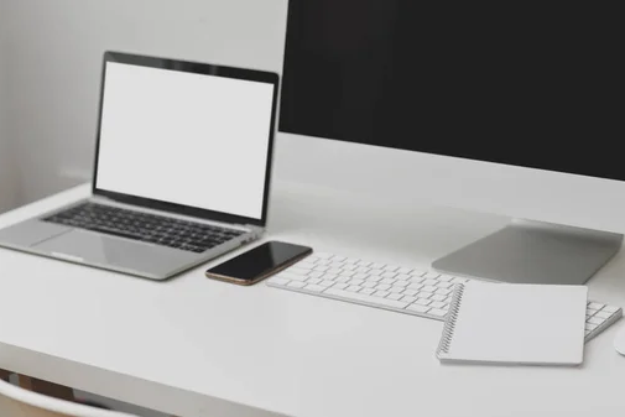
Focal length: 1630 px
Judging from the image, how far is the keyboard key @ (366, 298) from the smartphone @ (259, 262)? Round it. Reply in plain English. Answer: The Euclidean distance from the keyboard key @ (366, 298) to the smartphone @ (259, 262) measures 12 cm.
Find the depth of the laptop keyboard @ (145, 228). Round it. Reply in plain English. Answer: The laptop keyboard @ (145, 228) lies at roughly 146 cm from the camera.
What's the distance to the white keyboard @ (395, 288) from the camera position? Round it. Reply in plain English. Answer: The white keyboard @ (395, 288) has a depth from the camera of 132 cm.
How far into the scene is the smartphone @ (259, 262), counting from the camera? Round it. Reply in plain English. Answer: The camera is separated from the smartphone @ (259, 262) by 138 cm.
What depth does the camera see the spiral notebook @ (515, 324) at? Round it. Reply in plain English. Answer: The spiral notebook @ (515, 324) lies at roughly 124 cm from the camera.
